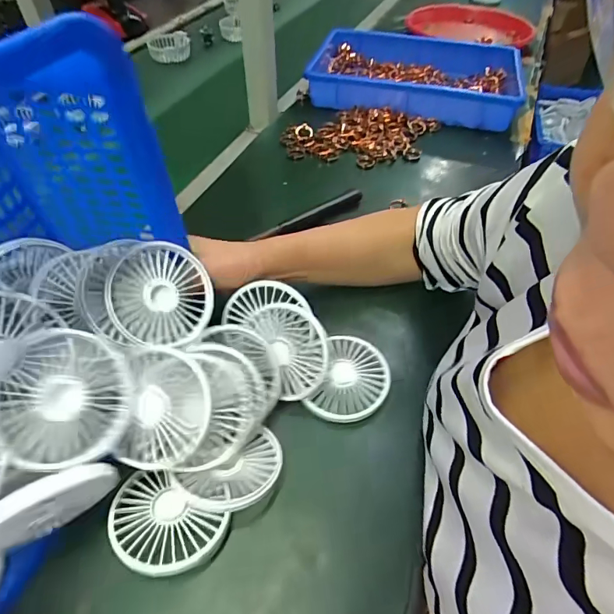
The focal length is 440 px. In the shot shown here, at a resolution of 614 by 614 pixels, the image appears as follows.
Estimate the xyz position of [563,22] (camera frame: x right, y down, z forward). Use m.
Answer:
(1.252, -1.385, 2.130)

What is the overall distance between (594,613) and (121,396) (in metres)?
0.290

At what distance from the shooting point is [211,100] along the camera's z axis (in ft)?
3.067

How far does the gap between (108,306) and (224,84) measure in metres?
0.756

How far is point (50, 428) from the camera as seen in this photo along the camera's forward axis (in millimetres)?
280

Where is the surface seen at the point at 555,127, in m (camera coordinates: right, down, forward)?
(0.837, -0.605, 1.472)

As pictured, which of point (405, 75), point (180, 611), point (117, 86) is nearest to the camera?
point (117, 86)

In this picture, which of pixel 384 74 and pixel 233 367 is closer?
pixel 233 367

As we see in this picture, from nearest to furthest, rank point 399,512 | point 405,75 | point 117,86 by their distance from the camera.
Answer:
point 117,86
point 399,512
point 405,75

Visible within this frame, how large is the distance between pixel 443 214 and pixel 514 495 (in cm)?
26.0

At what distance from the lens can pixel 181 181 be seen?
112.0 cm

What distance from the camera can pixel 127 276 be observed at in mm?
352

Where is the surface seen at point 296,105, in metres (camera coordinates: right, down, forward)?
(-0.020, -0.378, 0.820)

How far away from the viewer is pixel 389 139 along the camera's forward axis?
707 millimetres

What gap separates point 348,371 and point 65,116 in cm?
30.4

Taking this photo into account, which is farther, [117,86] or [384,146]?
[384,146]

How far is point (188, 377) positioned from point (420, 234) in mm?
269

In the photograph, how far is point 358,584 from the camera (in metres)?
0.330

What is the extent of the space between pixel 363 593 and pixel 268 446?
13.1 cm

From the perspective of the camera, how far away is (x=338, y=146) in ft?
2.278

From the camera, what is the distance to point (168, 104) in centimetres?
104.5

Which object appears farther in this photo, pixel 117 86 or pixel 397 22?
pixel 397 22

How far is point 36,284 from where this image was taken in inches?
12.54
